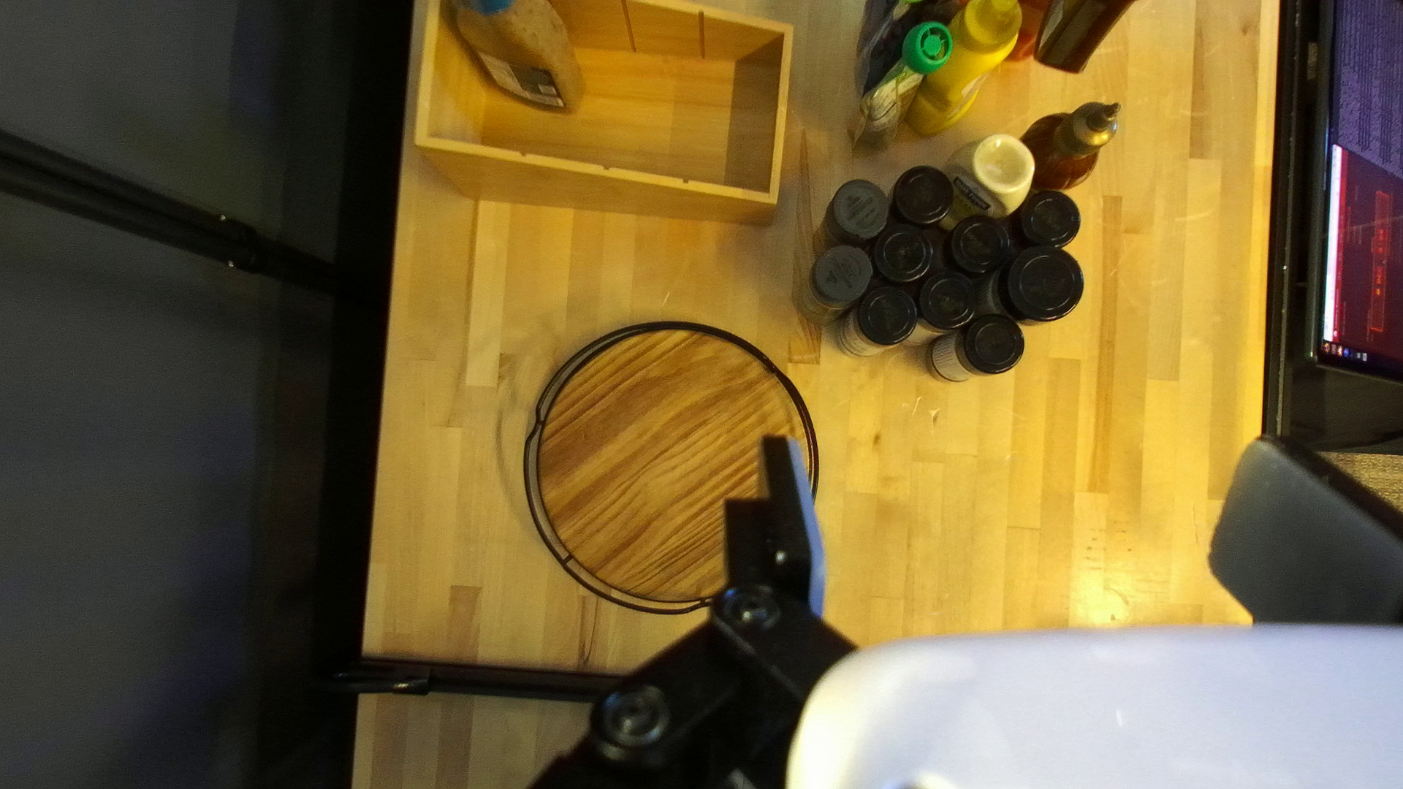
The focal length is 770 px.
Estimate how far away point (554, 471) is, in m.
0.649
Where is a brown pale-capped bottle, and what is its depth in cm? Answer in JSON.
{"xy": [1064, 138], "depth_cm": 53.6}
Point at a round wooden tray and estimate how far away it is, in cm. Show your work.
Position in the image: (660, 406)
Edge pixels: (562, 563), (759, 351)
Size in the image = √((759 − 562)² + (563 − 351)²) = 289 px
Physical size ≈ 24.4 cm
Depth = focal length × physical size / size in the image = 770 × 24.4 / 289 = 65.0 cm
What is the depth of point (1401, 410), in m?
0.792
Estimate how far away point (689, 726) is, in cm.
9.5
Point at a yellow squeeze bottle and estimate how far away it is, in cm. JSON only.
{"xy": [932, 105], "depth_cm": 62.2}
